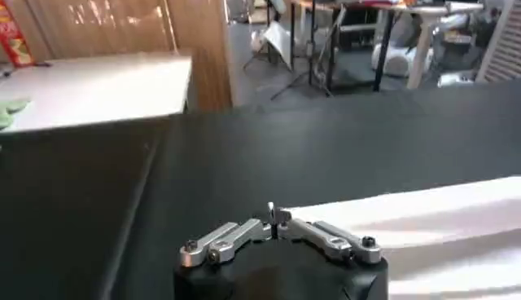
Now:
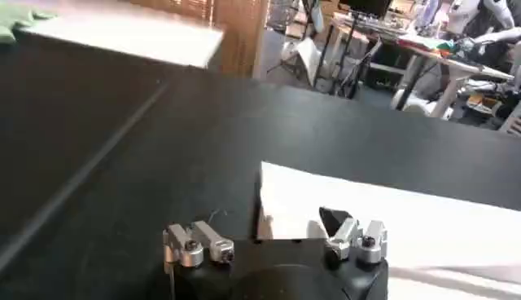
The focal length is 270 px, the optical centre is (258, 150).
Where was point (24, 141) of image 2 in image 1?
[48, 261]
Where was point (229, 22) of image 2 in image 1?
[193, 44]
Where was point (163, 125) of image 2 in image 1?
[166, 196]
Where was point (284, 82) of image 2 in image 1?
[263, 73]
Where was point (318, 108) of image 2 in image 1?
[303, 119]
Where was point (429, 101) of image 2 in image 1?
[408, 49]
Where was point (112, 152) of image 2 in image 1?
[130, 244]
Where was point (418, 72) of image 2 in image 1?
[389, 22]
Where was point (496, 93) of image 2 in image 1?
[470, 27]
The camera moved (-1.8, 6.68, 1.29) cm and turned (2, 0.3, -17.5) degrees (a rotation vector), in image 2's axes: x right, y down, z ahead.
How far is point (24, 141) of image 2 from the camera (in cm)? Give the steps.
In image 1: (48, 261)
Lens distortion: small
Corrected for the turn = (48, 261) rotated by (-2, -0.3, 17.5) degrees = (18, 202)
Shift in y = 202 - 141 = 61 px
Pixels from centre = 202 - 150 = 52 px
Depth = (focal length * move down - pixels from centre * move ahead) / shift = (270 * 6.68 - 52 * 1.29) / 61 = (1803.6 - 67.08) / 61 = 1736.52 / 61 = 28.5 cm
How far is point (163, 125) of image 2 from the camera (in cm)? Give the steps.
In image 1: (166, 196)
Lens distortion: small
Corrected for the turn = (166, 196) rotated by (-2, -0.3, 17.5) degrees = (153, 175)
Shift in y = 175 - 125 = 50 px
Pixels from centre = 175 - 150 = 25 px
Depth = (focal length * move down - pixels from centre * move ahead) / shift = (270 * 6.68 - 25 * 1.29) / 50 = (1803.6 - 32.25) / 50 = 1771.35 / 50 = 35.4 cm
